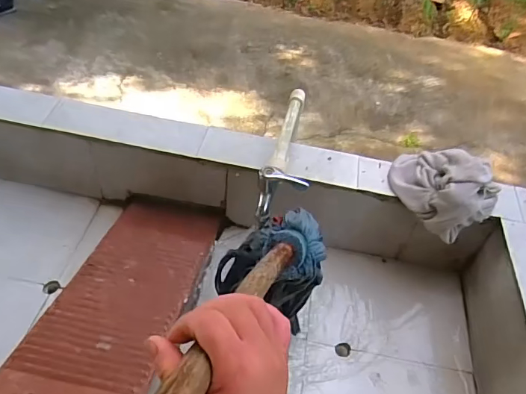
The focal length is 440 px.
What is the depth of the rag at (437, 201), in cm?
76.5
